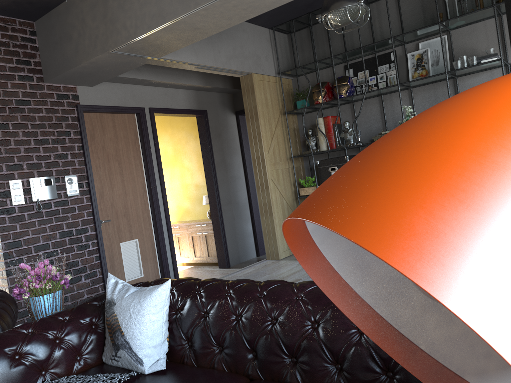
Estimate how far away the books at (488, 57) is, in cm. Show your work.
Edges: (477, 60), (499, 55)
True span ~ 25.6 cm
Span in pixels = sqrt((499 - 477)**2 + (60 - 55)**2) = 23 px
Focal length ~ 440 px
Depth = focal length * true span / span in pixels = 440 * 25.6 / 23 = 489.7 cm
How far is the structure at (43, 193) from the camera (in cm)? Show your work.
Edges: (36, 177), (40, 210)
True span ~ 37.0 cm
Span in pixels = sqrt((40 - 36)**2 + (210 - 177)**2) = 33 px
Depth = focal length * true span / span in pixels = 440 * 37.0 / 33 = 493.3 cm
